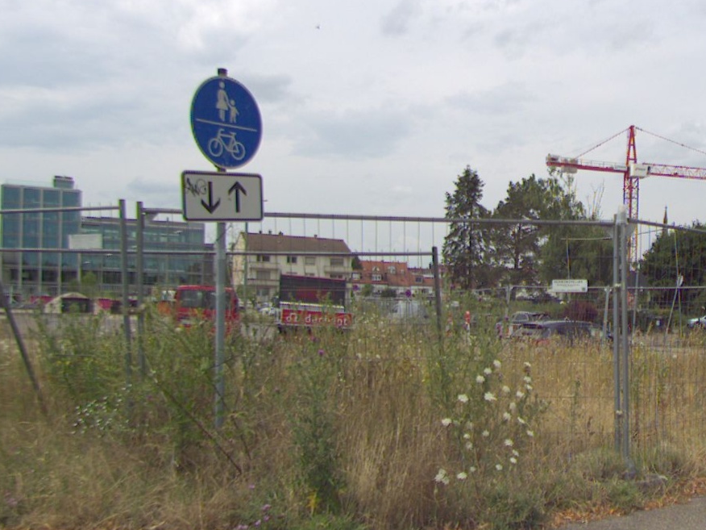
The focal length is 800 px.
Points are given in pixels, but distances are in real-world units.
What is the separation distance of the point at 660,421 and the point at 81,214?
4.87 meters

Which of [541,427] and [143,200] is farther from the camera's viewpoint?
[143,200]

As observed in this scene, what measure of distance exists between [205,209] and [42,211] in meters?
1.26

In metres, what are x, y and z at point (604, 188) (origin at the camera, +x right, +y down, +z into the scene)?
(20.54, -6.13, 63.23)

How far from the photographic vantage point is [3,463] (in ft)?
19.0

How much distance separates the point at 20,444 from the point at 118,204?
172 cm

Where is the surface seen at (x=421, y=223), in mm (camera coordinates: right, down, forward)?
(507, -289, 5763)

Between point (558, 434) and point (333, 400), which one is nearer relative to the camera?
point (333, 400)

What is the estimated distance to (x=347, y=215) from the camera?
19.2ft

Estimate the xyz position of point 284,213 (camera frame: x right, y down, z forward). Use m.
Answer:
(-0.46, -0.35, 5.93)

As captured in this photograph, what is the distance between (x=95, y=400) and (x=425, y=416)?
8.18ft

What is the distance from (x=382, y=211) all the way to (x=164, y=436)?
2.05m

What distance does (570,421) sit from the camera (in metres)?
6.25

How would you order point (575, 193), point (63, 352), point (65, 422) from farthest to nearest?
point (575, 193) → point (63, 352) → point (65, 422)

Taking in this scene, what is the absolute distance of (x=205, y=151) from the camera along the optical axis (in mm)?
5790

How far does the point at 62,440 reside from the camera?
19.6 feet

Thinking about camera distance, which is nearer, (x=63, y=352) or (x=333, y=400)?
(x=333, y=400)

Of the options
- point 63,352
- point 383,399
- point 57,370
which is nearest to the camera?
point 383,399

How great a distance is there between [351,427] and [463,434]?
1.08m

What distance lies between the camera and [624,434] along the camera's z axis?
597 centimetres

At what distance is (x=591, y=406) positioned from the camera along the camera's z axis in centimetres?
602

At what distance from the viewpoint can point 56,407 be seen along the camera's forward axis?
24.0ft

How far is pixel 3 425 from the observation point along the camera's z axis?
607 cm
